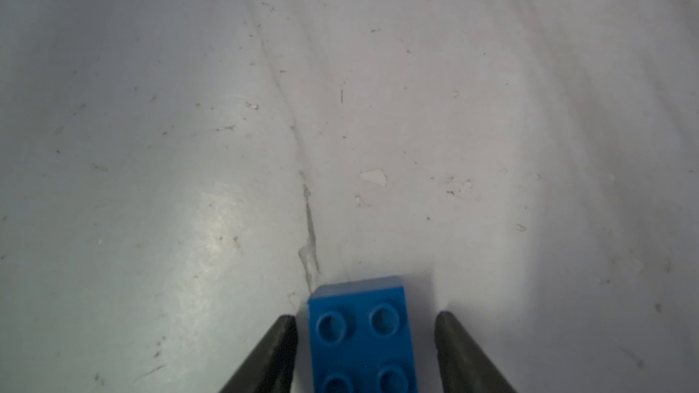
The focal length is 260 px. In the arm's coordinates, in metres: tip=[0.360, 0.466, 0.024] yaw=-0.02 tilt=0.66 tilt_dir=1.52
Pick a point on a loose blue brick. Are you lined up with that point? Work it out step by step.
Loose blue brick: pixel (363, 350)
Going straight down, the gripper lands at: (364, 329)
Gap right in the image ≈ -0.001 m
Gap up in the image ≈ -0.002 m
Image right, in the arm's axes = (cos(yaw), sin(yaw)) = (cos(-0.02), sin(-0.02)) = (1.000, -0.020)
Image up, in the arm's axes = (-sin(yaw), cos(yaw)) = (0.020, 1.000)
Move = gap right × image right + gap up × image up = -0.001 × (1.000, -0.020) + (-0.002) × (0.020, 1.000) = (-0.001, -0.002) m
Target = tip + move = (0.360, 0.466) + (-0.001, -0.002) = (0.359, 0.464) m
Distance to move = √((-0.001)² + (-0.002)²) = 0.002 m
Lined up (within 0.02 m)? 0.002 < 0.02, so yes
